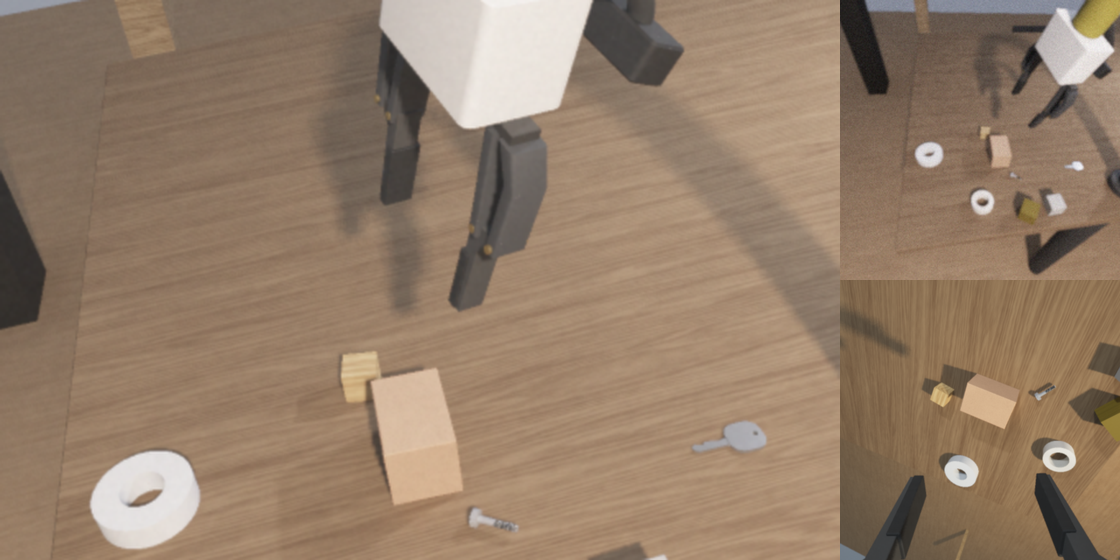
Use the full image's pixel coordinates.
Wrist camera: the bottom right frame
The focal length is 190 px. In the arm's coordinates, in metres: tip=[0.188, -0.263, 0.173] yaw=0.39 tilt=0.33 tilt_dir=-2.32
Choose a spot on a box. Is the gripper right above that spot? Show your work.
Box: at (989, 400)
Spot straight below the gripper: (1014, 387)
Error right in the image ≈ -0.030 m
Error up in the image ≈ -0.004 m
Image right, in the arm's axes = (cos(yaw), sin(yaw)) = (cos(0.39), sin(0.39)) = (0.925, 0.380)
Image up, in the arm's axes = (-sin(yaw), cos(yaw)) = (-0.380, 0.925)
Move = error right * image right + error up * image up = -0.030 * (0.925, 0.380) + (-0.004) * (-0.380, 0.925) = (-0.026, -0.015) m
Goal = tip + move = (0.188, -0.263) + (-0.026, -0.015) = (0.162, -0.278) m
Distance to move = sqrt((-0.026)^2 + (-0.015)^2) = 0.030 m
Lined up (within 0.02 m)? 0.030 >= 0.02, so no
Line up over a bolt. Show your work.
Bolt: at (1044, 392)
Spot straight below the gripper: (1014, 387)
Error right in the image ≈ 0.045 m
Error up in the image ≈ -0.001 m
Image right, in the arm's axes = (cos(yaw), sin(yaw)) = (cos(0.39), sin(0.39)) = (0.925, 0.380)
Image up, in the arm's axes = (-sin(yaw), cos(yaw)) = (-0.380, 0.925)
Move = error right * image right + error up * image up = 0.045 * (0.925, 0.380) + (-0.001) * (-0.380, 0.925) = (0.042, 0.016) m
Goal = tip + move = (0.188, -0.263) + (0.042, 0.016) = (0.230, -0.247) m
Distance to move = sqrt(0.042^2 + 0.016^2) = 0.045 m
Lined up before the move (within 0.02 m)? 0.045 >= 0.02, so no
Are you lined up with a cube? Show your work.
Cube: at (941, 394)
Spot straight below the gripper: (1014, 387)
Error right in the image ≈ -0.116 m
Error up in the image ≈ -0.014 m
Image right, in the arm's axes = (cos(yaw), sin(yaw)) = (cos(0.39), sin(0.39)) = (0.925, 0.380)
Image up, in the arm's axes = (-sin(yaw), cos(yaw)) = (-0.380, 0.925)
Move = error right * image right + error up * image up = -0.116 * (0.925, 0.380) + (-0.014) * (-0.380, 0.925) = (-0.102, -0.057) m
Goal = tip + move = (0.188, -0.263) + (-0.102, -0.057) = (0.086, -0.320) m
Distance to move = sqrt((-0.102)^2 + (-0.057)^2) = 0.117 m
Lined up (within 0.02 m)? 0.117 >= 0.02, so no
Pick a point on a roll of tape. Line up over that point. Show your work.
Roll of tape: at (1061, 463)
Spot straight below the gripper: (1014, 387)
Error right in the image ≈ 0.090 m
Error up in the image ≈ -0.127 m
Image right, in the arm's axes = (cos(yaw), sin(yaw)) = (cos(0.39), sin(0.39)) = (0.925, 0.380)
Image up, in the arm's axes = (-sin(yaw), cos(yaw)) = (-0.380, 0.925)
Move = error right * image right + error up * image up = 0.090 * (0.925, 0.380) + (-0.127) * (-0.380, 0.925) = (0.132, -0.083) m
Goal = tip + move = (0.188, -0.263) + (0.132, -0.083) = (0.320, -0.346) m
Distance to move = sqrt(0.132^2 + (-0.083)^2) = 0.156 m
Lined up before the move (within 0.02 m)? 0.156 >= 0.02, so no
